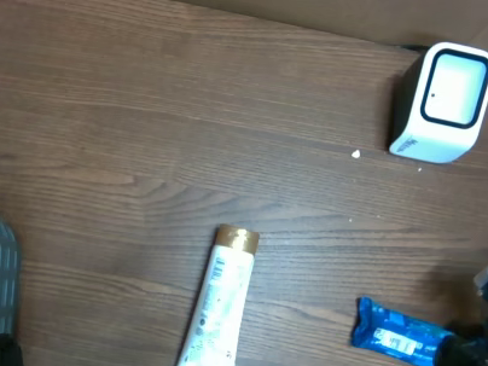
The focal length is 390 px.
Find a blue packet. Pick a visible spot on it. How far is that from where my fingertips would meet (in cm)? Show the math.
Where the fingertips would meet: at (217, 357), depth ≈ 9.5 cm
Blue packet: at (404, 337), depth ≈ 44.8 cm
Ahead = object depth - fingertip depth = 44.8 - 9.5 = 35.3 cm
Right of the fingertips ≈ 21.0 cm
Down from the fingertips ≈ 10.2 cm
Total distance = √(ahead² + right² + down²) = √(35.3² + 21.0² + 10.2²) = 42.3 cm
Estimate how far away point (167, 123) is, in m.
0.50
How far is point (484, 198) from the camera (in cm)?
52.1
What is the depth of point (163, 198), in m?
0.49
